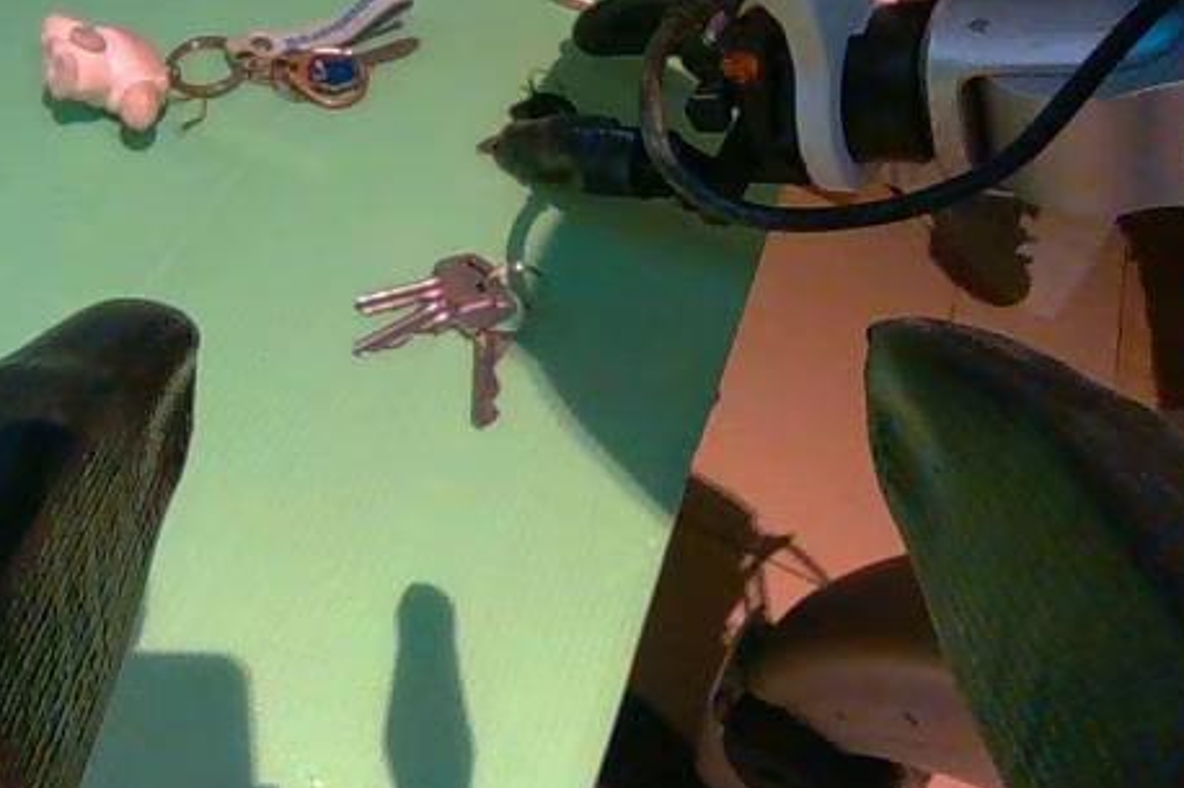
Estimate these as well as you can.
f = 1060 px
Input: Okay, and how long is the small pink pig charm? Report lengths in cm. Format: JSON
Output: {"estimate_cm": 4.2}
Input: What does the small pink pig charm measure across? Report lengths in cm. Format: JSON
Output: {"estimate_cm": 2.6}
